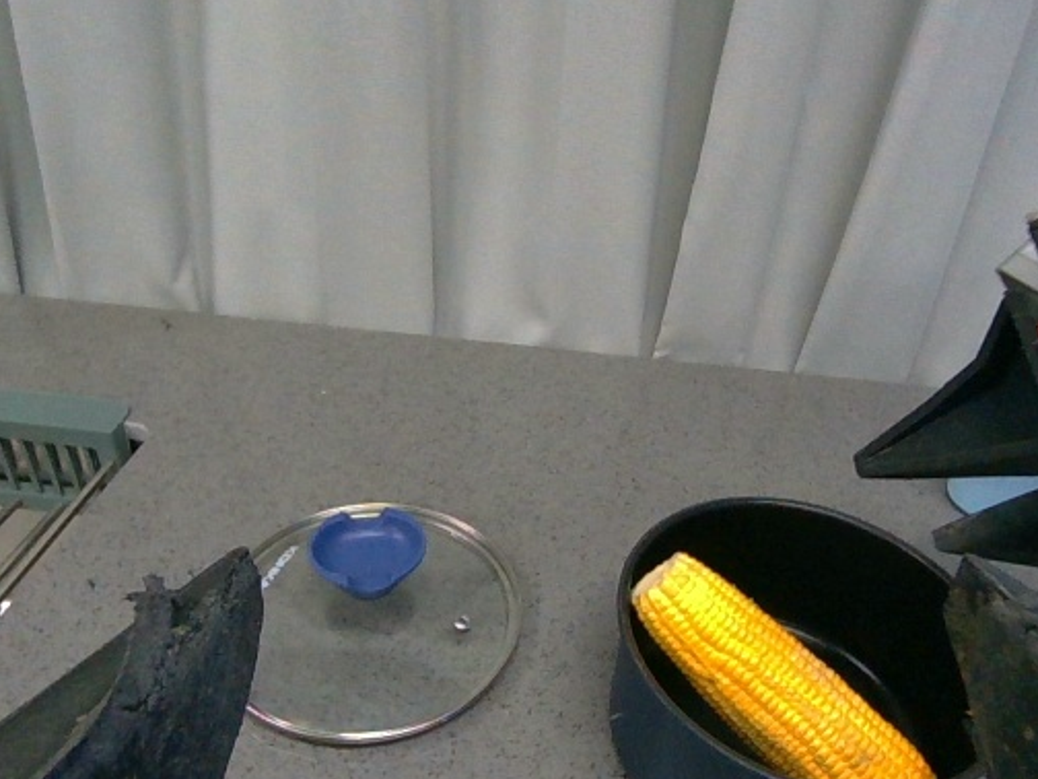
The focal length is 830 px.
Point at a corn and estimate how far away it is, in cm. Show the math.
Location: (818, 734)
Edges: (739, 732), (812, 653)
Size in the image = sqrt((812 - 739)^2 + (732 - 653)^2) = 108 px
Real size: about 4.8 cm
Distance = focal length * real size / size in the image = 830 * 4.8 / 108 = 36.9 cm
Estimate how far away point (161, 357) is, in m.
0.689
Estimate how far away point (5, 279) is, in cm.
76.9
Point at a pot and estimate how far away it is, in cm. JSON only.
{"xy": [849, 590], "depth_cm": 43.1}
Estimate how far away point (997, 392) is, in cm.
27.1
